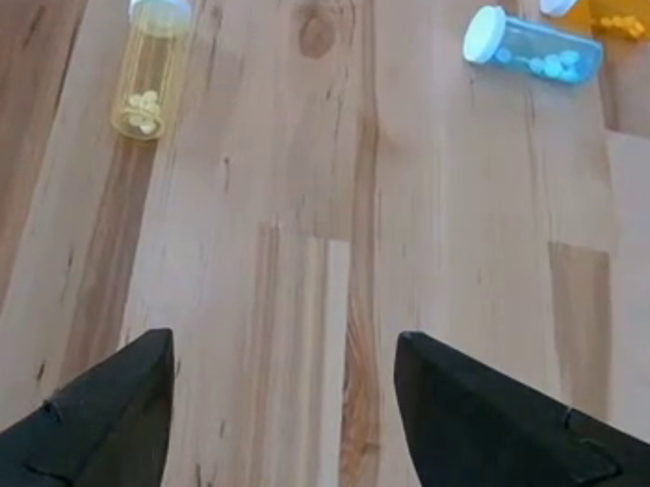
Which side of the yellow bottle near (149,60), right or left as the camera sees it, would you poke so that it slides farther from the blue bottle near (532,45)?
right
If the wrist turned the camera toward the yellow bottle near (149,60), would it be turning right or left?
left
